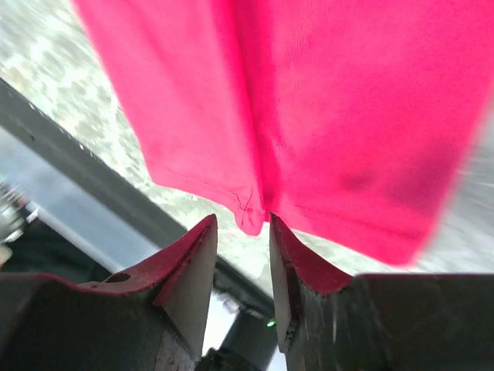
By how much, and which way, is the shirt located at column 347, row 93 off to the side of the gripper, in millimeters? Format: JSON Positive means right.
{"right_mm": 46}
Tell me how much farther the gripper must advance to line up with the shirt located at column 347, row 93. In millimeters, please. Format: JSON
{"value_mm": 34}
